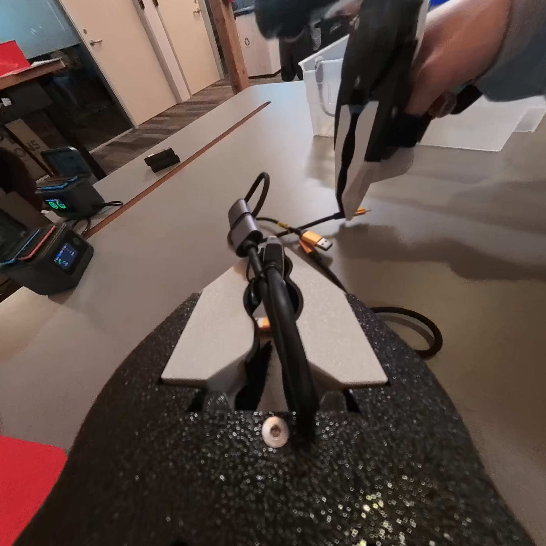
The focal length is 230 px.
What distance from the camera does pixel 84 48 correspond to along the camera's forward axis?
2.73 metres

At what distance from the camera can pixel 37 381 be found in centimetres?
20.6

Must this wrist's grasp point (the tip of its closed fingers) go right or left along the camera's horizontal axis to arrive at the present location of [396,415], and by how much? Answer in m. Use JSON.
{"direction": "right", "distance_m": 0.030}

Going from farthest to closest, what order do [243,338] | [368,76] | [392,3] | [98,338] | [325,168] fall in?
[325,168], [98,338], [368,76], [392,3], [243,338]

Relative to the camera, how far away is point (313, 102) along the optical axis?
0.37m

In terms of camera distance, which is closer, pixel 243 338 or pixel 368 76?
pixel 243 338

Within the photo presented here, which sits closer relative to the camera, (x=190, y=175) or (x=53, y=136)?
(x=190, y=175)

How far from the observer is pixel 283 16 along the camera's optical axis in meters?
0.14

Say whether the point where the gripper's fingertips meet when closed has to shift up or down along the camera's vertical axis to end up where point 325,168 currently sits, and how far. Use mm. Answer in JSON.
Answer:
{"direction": "up", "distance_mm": 139}

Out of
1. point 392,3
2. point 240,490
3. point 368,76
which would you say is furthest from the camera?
point 368,76

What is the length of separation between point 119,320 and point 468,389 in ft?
0.96

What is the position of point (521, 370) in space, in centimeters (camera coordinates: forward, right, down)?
(14.3, 15.5, 6.1)

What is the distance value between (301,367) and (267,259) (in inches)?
2.16

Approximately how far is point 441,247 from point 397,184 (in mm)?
109

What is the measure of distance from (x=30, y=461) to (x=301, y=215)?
0.29 meters

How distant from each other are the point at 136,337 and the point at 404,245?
0.27 meters

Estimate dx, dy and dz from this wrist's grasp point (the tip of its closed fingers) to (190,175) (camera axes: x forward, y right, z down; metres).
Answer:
(0.260, -0.148, -0.160)

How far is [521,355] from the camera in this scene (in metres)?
0.15

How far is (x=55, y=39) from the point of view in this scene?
254.5 cm

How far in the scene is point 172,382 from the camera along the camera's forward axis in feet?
0.21

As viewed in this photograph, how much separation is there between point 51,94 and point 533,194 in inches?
167.42

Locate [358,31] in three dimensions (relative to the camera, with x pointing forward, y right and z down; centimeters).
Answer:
(18.2, 6.8, -19.1)

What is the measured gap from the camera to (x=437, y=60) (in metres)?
0.16

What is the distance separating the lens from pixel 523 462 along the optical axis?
11.9 cm

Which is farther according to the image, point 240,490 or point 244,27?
point 244,27

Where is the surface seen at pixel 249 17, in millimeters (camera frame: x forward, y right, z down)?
(3353, -348, -3736)

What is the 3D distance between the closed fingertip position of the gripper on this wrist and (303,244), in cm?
9.6
